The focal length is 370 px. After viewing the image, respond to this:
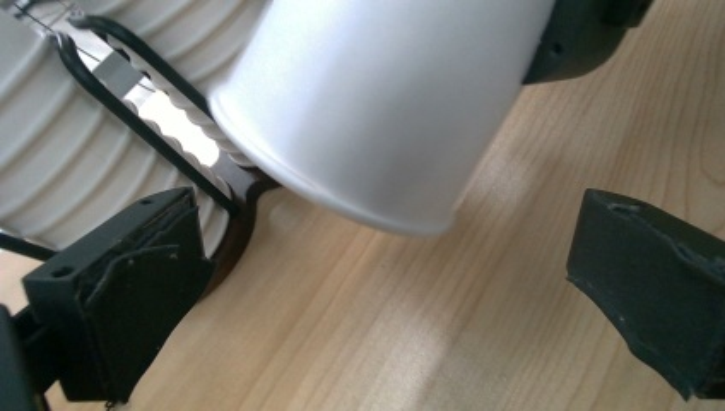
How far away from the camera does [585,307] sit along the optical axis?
141mm

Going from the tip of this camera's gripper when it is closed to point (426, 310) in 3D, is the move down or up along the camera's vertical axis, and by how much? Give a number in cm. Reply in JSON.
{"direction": "down", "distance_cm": 4.5}

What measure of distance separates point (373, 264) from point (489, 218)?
0.06m

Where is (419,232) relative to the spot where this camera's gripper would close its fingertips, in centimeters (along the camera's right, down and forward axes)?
(0.6, 0.5, -1.1)

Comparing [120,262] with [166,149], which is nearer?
[120,262]

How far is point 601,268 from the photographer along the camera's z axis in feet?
0.23

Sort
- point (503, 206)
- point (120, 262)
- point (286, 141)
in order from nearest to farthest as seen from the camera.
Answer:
point (120, 262) < point (286, 141) < point (503, 206)

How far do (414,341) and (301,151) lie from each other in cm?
11.1

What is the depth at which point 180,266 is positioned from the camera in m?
0.08

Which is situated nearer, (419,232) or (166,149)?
(419,232)

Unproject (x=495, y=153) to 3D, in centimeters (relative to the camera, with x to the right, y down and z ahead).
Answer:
(6.9, -2.7, 19.4)

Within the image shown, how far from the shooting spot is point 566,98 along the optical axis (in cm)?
19.3

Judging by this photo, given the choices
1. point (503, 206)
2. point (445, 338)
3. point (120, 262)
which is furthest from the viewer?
point (503, 206)

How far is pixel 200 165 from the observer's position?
223 mm

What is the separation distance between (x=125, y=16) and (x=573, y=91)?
0.22 m

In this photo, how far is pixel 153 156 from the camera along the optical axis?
188 mm

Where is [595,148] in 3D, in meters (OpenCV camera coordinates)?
(0.109, -0.027, 0.173)

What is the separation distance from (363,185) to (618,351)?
0.374ft

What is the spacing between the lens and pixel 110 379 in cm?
6.1

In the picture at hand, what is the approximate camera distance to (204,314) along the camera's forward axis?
0.718ft

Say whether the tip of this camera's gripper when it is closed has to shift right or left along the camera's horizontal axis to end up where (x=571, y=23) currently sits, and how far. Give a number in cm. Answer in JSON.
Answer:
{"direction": "right", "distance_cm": 3.7}

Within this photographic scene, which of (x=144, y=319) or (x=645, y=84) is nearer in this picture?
(x=144, y=319)

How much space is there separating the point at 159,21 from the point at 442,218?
0.516 ft

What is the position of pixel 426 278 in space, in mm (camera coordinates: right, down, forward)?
(30, 34, 173)

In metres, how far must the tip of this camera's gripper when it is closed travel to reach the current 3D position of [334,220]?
0.11

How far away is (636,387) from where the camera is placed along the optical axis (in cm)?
12.3

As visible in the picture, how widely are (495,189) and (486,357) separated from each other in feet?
0.26
